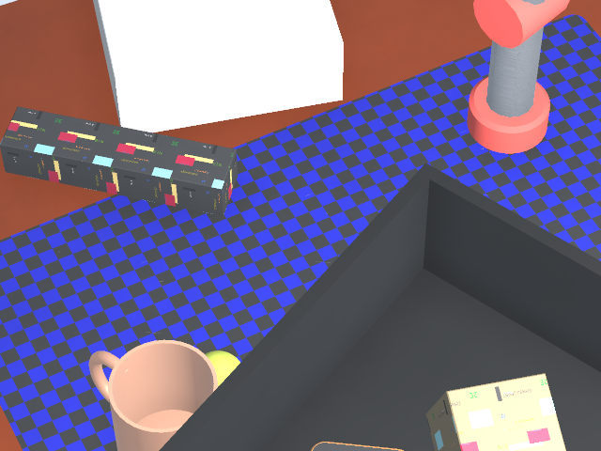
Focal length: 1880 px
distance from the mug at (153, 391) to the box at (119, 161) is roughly 0.23m
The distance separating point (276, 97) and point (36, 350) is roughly 0.32m.
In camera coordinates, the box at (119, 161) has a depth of 1.59m.
